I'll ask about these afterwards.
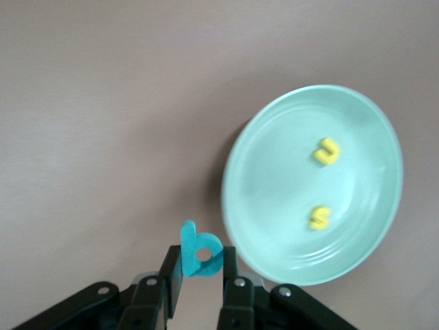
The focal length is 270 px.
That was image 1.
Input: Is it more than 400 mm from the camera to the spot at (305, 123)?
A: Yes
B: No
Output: B: No
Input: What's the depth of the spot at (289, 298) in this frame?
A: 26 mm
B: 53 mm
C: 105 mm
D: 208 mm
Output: C: 105 mm
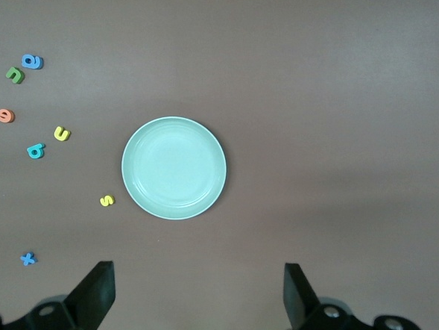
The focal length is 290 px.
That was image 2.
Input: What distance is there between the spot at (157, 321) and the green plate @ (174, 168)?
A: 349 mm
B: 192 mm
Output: A: 349 mm
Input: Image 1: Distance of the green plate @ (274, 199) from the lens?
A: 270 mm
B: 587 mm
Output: A: 270 mm
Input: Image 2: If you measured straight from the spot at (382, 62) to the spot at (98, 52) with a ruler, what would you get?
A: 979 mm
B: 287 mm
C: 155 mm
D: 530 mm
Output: D: 530 mm
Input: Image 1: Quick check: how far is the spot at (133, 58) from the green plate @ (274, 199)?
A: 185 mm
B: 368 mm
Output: A: 185 mm
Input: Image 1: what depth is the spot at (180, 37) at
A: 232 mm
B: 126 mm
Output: A: 232 mm
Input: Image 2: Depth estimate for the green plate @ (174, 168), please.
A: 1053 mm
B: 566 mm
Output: B: 566 mm
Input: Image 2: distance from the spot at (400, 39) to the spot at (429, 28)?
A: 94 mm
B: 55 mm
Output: B: 55 mm
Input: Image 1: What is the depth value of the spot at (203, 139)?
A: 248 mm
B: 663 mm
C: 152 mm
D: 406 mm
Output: A: 248 mm
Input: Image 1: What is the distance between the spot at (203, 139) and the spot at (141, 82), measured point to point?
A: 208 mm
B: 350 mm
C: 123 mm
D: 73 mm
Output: D: 73 mm
